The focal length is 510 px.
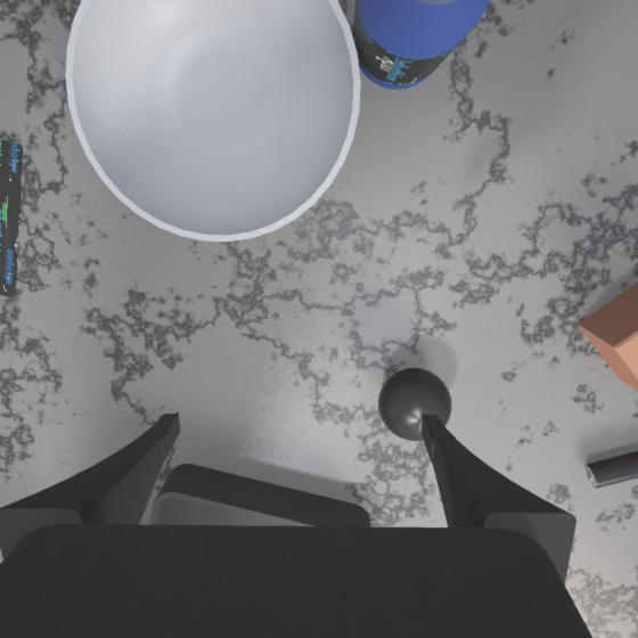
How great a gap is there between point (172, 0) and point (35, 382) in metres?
0.23

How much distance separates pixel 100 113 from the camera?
240 millimetres

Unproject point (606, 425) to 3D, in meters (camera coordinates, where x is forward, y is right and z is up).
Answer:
(0.302, 0.170, -0.063)

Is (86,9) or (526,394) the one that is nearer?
(86,9)

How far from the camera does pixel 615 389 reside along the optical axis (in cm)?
29.5

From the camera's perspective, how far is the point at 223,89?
0.840 ft

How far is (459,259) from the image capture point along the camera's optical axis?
0.28 m

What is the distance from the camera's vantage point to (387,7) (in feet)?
0.53

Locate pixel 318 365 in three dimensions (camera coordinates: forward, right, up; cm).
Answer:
(29.9, 0.0, -2.7)

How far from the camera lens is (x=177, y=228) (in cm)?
23.9

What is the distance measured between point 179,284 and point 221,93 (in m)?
0.10

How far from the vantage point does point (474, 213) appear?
27.2 cm

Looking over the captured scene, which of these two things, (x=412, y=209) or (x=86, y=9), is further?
(x=412, y=209)

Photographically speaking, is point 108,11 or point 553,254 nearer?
point 108,11

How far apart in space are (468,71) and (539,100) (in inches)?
1.51

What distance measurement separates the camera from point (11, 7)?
9.99 inches

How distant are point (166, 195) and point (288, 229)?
65 mm
